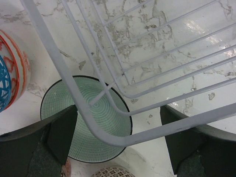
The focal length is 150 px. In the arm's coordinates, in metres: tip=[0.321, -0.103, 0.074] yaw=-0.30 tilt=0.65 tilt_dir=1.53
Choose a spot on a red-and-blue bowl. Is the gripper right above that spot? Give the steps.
Red-and-blue bowl: pixel (11, 73)
Where the gripper would land: (127, 91)
Gap right in the picture ~ -0.113 m
Gap up in the picture ~ 0.034 m
Picture right, in the arm's axes = (cos(yaw), sin(yaw)) = (cos(-0.30), sin(-0.30)) = (0.955, -0.296)
Picture up, in the arm's axes = (-sin(yaw), cos(yaw)) = (0.296, 0.955)
Move = gap right * picture right + gap up * picture up = -0.113 * (0.955, -0.296) + 0.034 * (0.296, 0.955) = (-0.098, 0.066) m
New position = tip + move = (0.321, -0.103) + (-0.098, 0.066) = (0.223, -0.037) m
Length of the move = sqrt((-0.098)**2 + 0.066**2) = 0.118 m
Lined up (within 0.02 m)? 0.118 >= 0.02, so no
